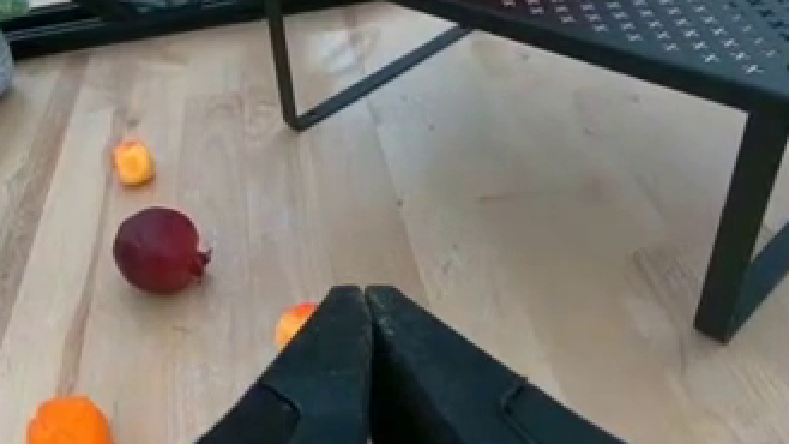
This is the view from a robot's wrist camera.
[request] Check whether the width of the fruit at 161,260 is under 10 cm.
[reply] yes
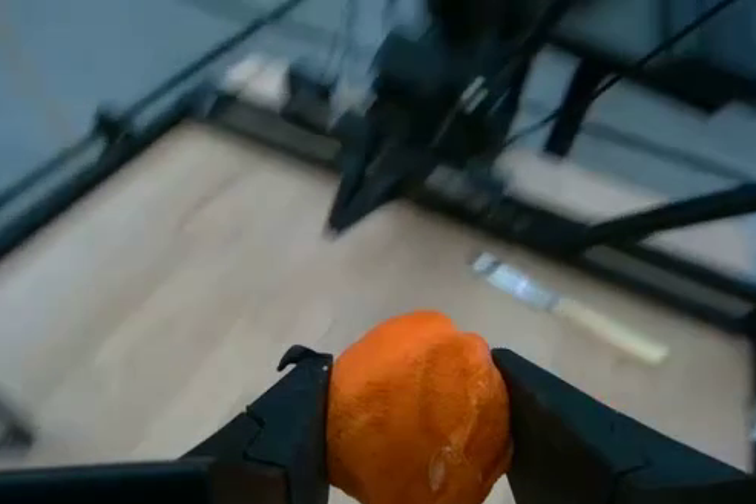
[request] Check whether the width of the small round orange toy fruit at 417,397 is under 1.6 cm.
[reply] no
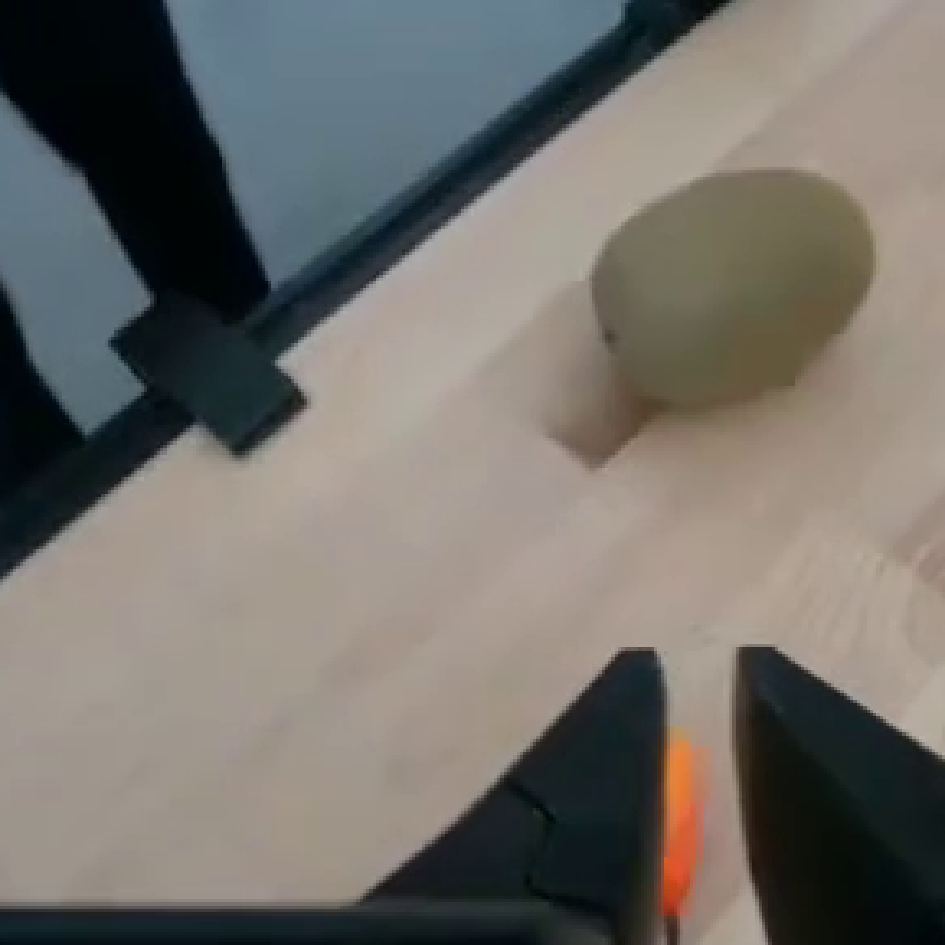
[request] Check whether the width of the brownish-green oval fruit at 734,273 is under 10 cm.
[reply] yes
